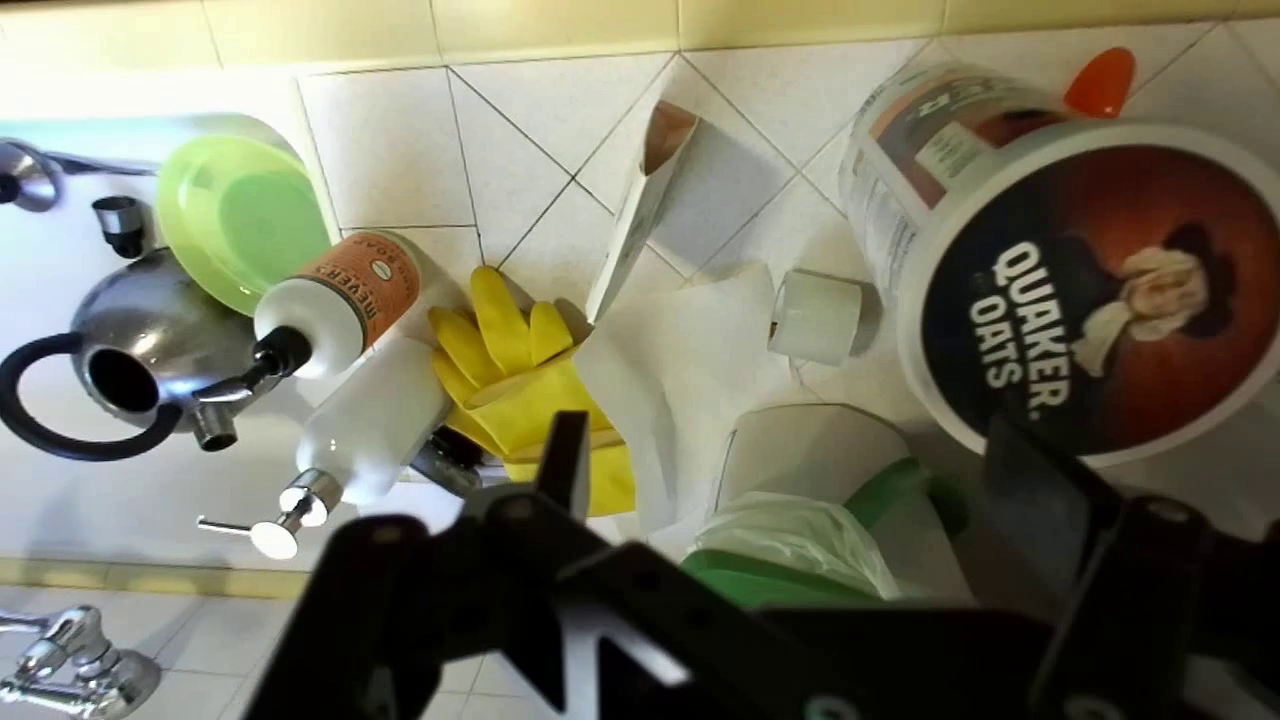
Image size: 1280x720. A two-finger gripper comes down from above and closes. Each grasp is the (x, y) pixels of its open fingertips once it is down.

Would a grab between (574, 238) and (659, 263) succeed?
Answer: Yes

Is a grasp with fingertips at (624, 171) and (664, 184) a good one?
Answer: Yes

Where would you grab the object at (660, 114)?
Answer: [[594, 238], [644, 255]]

